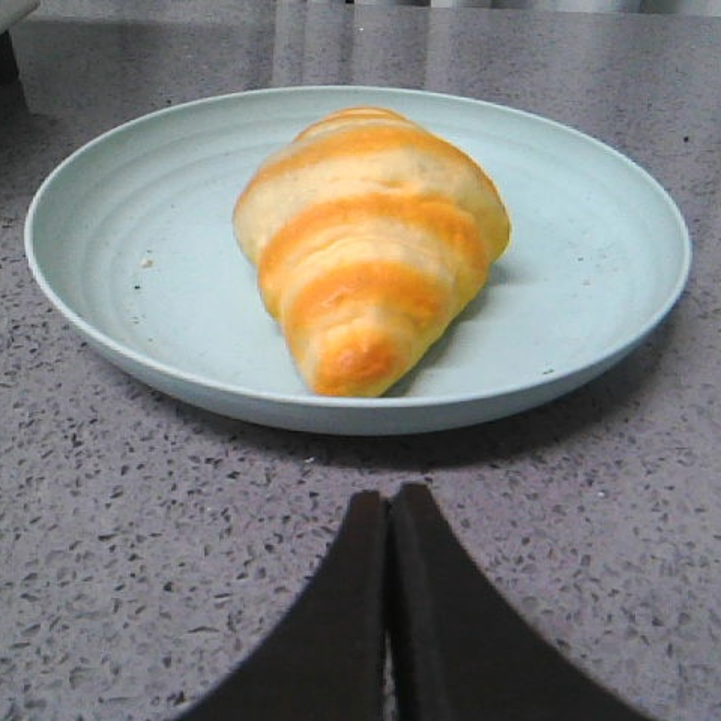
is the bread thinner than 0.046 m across no
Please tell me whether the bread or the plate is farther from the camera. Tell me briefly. The plate lies farther out.
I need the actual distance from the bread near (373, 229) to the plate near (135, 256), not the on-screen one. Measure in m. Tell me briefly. Around 0.092 m, point to point.
